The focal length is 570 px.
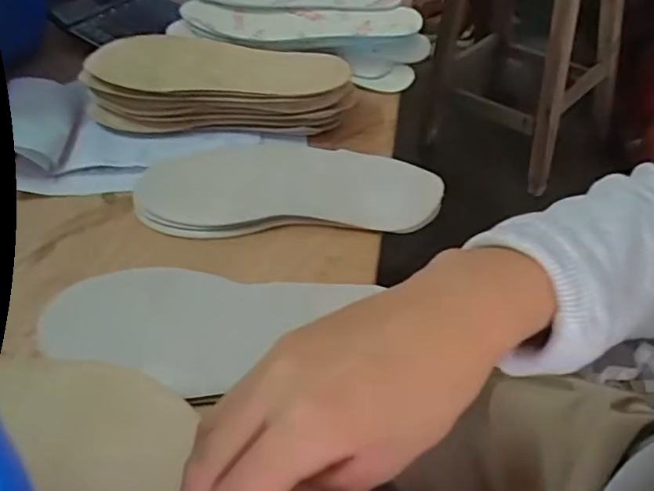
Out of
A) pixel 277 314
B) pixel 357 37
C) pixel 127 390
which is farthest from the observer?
pixel 357 37

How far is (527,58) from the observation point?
5.155ft

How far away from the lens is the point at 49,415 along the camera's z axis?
295 mm

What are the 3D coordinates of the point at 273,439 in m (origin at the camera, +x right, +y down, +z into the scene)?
(-0.019, 0.068, 0.199)

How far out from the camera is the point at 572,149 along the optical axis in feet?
4.589

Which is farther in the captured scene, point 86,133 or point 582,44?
point 582,44

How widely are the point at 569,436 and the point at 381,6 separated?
433mm

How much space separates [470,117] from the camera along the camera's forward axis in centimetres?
141.4

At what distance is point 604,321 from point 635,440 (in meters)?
0.229

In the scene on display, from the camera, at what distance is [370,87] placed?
0.562 metres

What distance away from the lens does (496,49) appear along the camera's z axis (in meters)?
1.527

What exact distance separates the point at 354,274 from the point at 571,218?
17.2cm

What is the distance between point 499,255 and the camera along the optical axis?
255 millimetres

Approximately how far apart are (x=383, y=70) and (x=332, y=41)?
0.193ft

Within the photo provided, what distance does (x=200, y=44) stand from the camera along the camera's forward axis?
22.00 inches

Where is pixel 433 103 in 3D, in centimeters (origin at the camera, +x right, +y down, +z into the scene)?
(26.4, -35.2, 140.7)

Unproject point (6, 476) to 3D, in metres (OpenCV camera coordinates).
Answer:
(-0.076, 0.055, 0.134)

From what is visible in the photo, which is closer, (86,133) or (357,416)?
(357,416)

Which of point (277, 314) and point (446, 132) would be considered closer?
point (277, 314)

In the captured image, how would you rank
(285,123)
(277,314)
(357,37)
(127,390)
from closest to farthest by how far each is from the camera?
(127,390), (277,314), (285,123), (357,37)

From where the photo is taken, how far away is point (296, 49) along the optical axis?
55.0 cm

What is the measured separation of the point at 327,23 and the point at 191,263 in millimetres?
290

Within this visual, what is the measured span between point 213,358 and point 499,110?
48.14 inches
